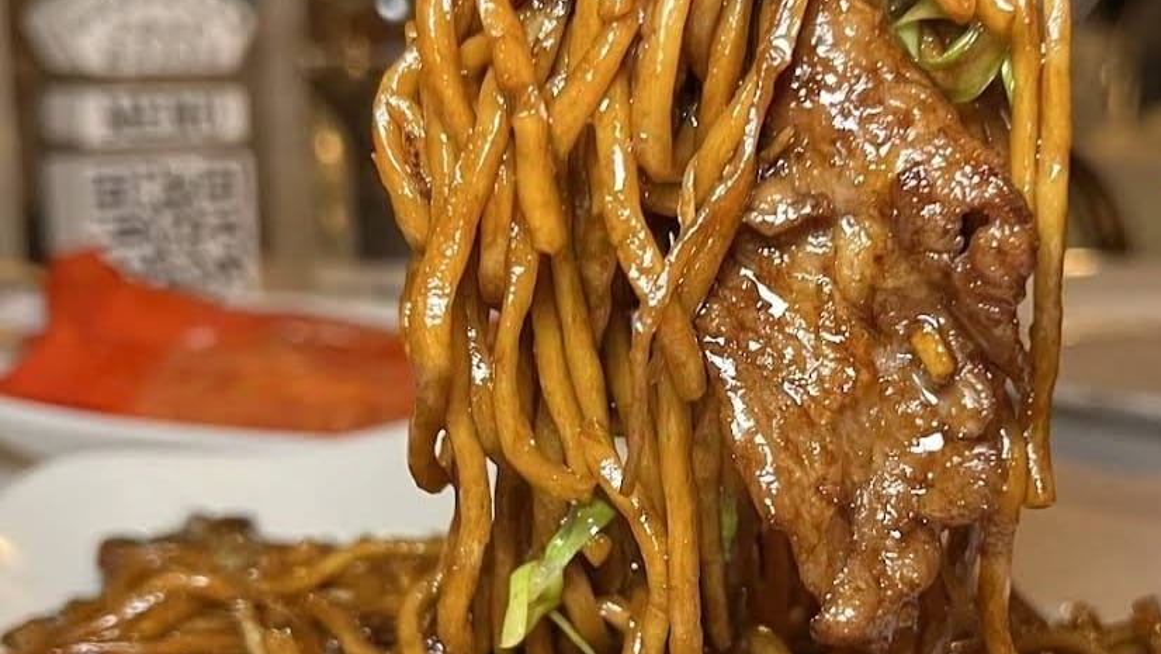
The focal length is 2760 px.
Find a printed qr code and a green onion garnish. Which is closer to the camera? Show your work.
Printed qr code: at (160, 215), depth ≈ 61.1 cm
Green onion garnish: at (551, 568), depth ≈ 37.9 cm
Comparison: 37.9 < 61.1
Closer to the camera: green onion garnish
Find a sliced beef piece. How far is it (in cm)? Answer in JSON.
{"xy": [869, 322], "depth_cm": 36.7}
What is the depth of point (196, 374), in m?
0.54
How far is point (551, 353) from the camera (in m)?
0.38
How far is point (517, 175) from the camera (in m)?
0.36
